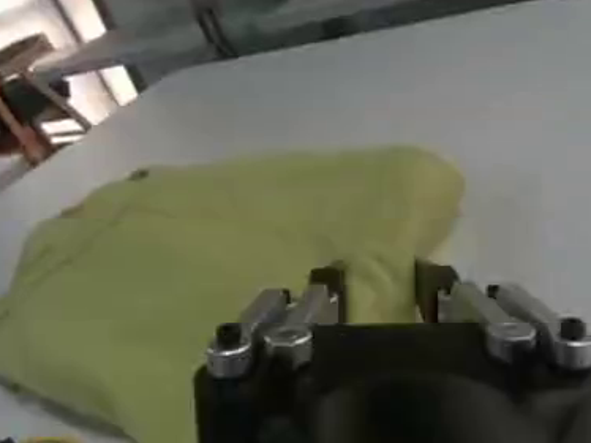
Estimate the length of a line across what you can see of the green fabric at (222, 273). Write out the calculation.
True size: about 22.4 cm
Edge pixels: (25, 388), (430, 153)
Size in the image = sqrt((430 - 25)^2 + (388 - 153)^2) = 468 px
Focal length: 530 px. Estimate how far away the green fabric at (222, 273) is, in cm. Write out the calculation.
Depth = focal length * true size / size in the image = 530 * 22.4 / 468 = 25.4 cm
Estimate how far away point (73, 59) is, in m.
1.641
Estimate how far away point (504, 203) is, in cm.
26.0
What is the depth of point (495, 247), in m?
0.236
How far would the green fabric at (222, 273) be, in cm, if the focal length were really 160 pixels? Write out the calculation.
Depth = focal length * true size / size in the image = 160 * 22.4 / 468 = 7.7 cm
